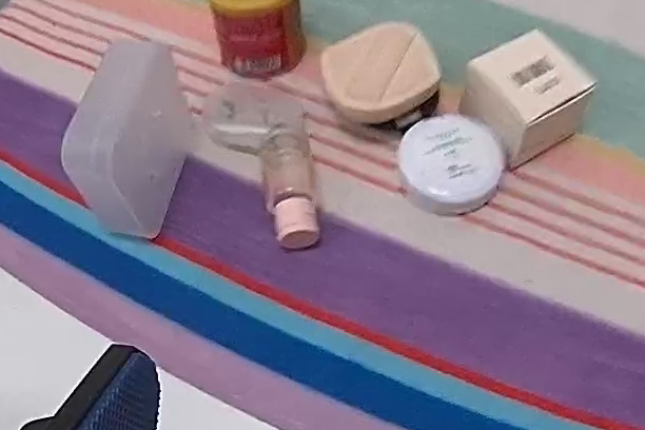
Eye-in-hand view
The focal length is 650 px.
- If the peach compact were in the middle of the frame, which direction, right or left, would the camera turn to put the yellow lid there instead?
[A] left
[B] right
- A
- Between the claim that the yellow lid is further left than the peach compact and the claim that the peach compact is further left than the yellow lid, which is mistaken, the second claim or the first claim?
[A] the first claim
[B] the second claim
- B
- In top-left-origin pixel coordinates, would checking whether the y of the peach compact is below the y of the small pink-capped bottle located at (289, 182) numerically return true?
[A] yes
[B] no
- A
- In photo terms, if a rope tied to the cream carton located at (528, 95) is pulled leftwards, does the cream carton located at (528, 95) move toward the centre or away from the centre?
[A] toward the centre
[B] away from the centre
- A
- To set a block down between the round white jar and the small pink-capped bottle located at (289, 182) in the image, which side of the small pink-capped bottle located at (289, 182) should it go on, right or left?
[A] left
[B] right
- B
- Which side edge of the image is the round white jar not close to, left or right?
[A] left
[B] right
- A
